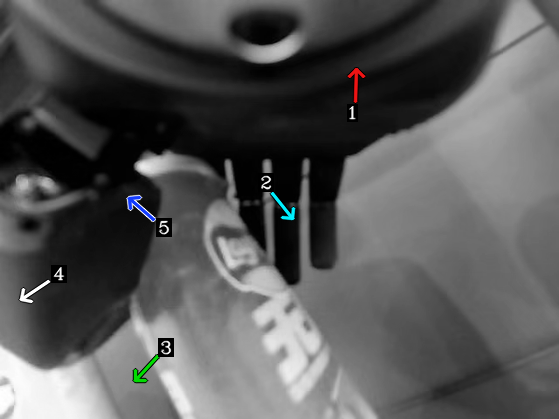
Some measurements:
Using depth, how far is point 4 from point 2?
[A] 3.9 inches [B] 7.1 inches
[A]
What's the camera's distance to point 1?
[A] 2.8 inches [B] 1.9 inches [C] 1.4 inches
[B]
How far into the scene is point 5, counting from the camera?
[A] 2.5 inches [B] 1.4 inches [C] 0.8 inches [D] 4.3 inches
[A]
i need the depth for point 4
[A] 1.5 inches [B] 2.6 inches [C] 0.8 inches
[B]
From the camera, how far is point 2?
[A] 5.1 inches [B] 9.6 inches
[A]
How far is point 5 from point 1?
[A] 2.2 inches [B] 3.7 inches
[A]
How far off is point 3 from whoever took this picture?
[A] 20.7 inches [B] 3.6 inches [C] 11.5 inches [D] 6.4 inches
[C]
